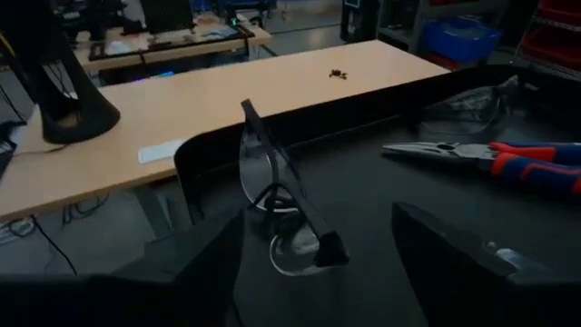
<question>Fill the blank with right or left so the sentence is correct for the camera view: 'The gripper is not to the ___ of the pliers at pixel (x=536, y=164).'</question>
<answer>right</answer>
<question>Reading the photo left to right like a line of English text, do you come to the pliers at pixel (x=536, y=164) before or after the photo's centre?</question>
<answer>after</answer>
